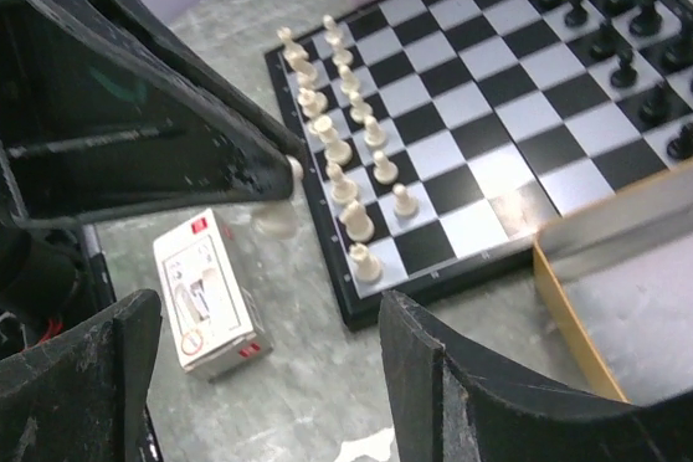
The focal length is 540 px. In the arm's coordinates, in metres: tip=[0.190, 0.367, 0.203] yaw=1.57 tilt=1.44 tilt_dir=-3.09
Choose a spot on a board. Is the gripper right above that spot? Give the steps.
Board: at (522, 140)
Where the gripper would land: (404, 443)
Gap right in the image ≈ 0.100 m
Gap up in the image ≈ 0.174 m
Image right, in the arm's axes = (cos(yaw), sin(yaw)) = (cos(1.57), sin(1.57)) = (0.001, 1.000)
Image up, in the arm's axes = (-sin(yaw), cos(yaw)) = (-1.000, 0.001)
Move = gap right · image right + gap up · image up = 0.100 · (0.001, 1.000) + 0.174 · (-1.000, 0.001) = (-0.174, 0.100) m
Goal = tip + move = (0.190, 0.367) + (-0.174, 0.100) = (0.016, 0.467) m
Length of the move = √((-0.174)² + 0.100²) = 0.201 m
Lined up (within 0.02 m)? 0.201 ≥ 0.02, so no
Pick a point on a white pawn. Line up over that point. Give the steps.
White pawn: at (386, 172)
Where the gripper would land: (404, 443)
Gap right in the image ≈ 0.012 m (measured in the arm's xy plane; from this camera angle, the point appears left of the landing spot)
Gap up in the image ≈ 0.169 m
Image right, in the arm's axes = (cos(yaw), sin(yaw)) = (cos(1.57), sin(1.57)) = (0.001, 1.000)
Image up, in the arm's axes = (-sin(yaw), cos(yaw)) = (-1.000, 0.001)
Move = gap right · image right + gap up · image up = 0.012 · (0.001, 1.000) + 0.169 · (-1.000, 0.001) = (-0.169, 0.012) m
Goal = tip + move = (0.190, 0.367) + (-0.169, 0.012) = (0.021, 0.379) m
Length of the move = √((-0.169)² + 0.012²) = 0.169 m
Lined up before moving (within 0.02 m)? 0.169 ≥ 0.02, so no
